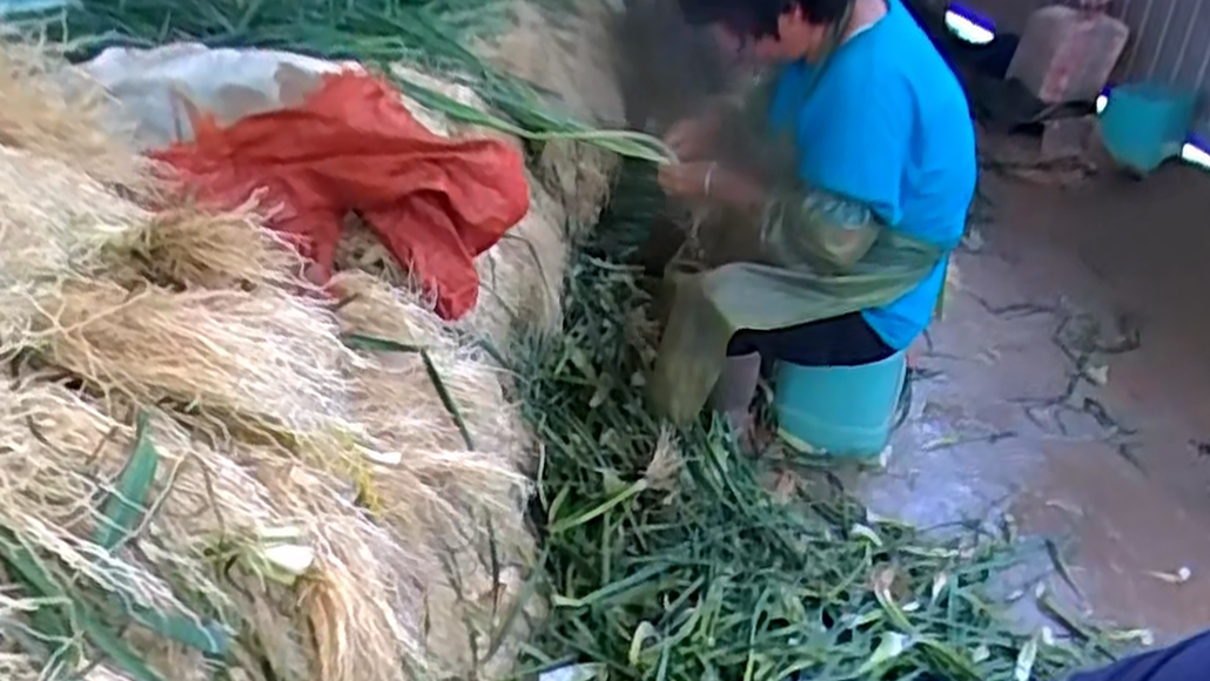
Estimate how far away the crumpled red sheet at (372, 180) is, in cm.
84.9
